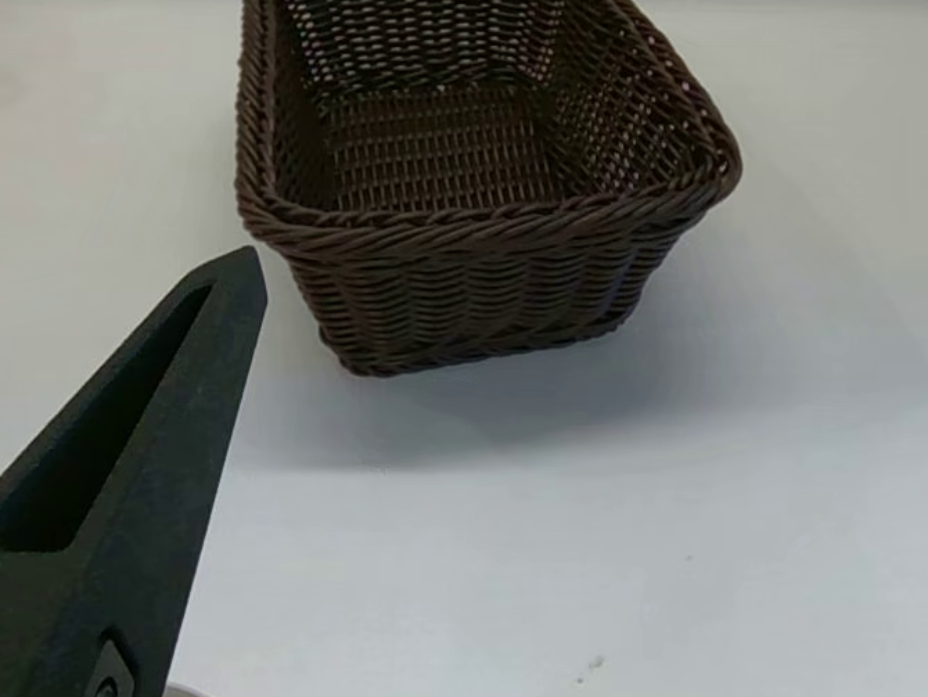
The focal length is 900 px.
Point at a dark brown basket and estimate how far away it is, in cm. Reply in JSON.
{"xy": [467, 137], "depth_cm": 53.7}
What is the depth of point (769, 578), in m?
0.31
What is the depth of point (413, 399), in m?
0.38
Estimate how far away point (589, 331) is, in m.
0.40
